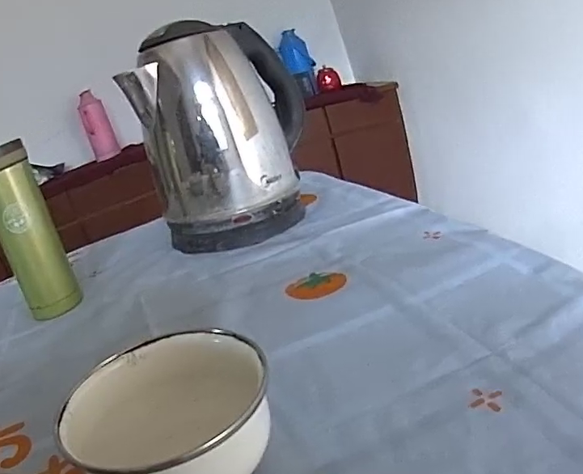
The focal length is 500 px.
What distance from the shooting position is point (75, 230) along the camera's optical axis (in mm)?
2035

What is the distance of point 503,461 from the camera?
7.54 inches

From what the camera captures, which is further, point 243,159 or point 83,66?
point 83,66

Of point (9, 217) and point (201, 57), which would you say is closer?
point (9, 217)

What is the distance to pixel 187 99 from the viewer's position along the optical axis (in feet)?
1.60

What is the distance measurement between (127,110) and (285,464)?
2403 mm

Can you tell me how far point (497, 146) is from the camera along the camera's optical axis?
183.4 cm

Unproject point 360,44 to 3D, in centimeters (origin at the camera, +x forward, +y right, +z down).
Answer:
(252.1, 40.2, -104.1)

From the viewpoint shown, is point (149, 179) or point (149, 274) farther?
point (149, 179)

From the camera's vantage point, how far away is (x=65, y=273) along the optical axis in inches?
18.24

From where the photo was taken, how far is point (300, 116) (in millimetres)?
616

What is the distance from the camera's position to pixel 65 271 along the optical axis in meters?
0.46

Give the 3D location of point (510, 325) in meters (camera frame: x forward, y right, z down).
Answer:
(0.287, 0.139, 0.046)

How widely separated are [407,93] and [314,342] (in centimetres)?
220.7

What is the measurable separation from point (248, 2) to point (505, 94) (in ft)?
4.64

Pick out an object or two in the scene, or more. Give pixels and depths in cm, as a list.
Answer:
- blue tablecloth [521, 426]: 20.8 cm
- white enamel bowl [166, 426]: 23.4 cm

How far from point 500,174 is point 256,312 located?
1774 mm

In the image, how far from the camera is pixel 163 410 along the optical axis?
0.24 m
